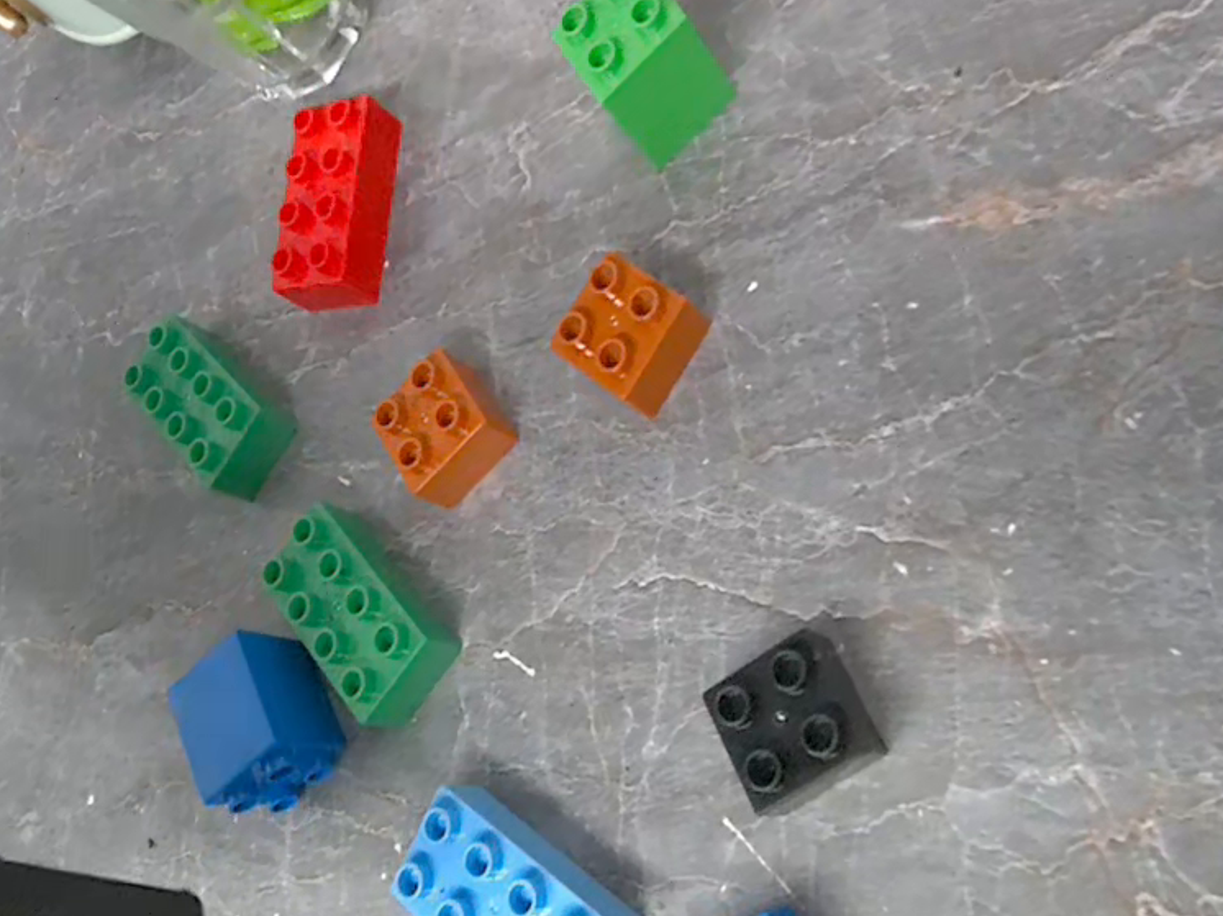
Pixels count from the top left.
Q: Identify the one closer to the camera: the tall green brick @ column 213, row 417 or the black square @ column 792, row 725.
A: black square
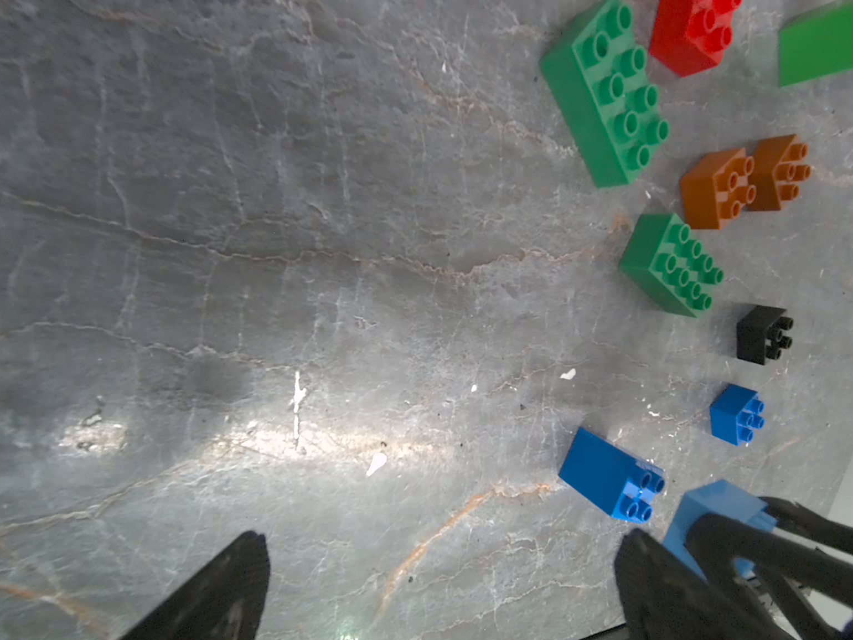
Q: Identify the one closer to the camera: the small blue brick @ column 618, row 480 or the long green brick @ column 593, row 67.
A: long green brick
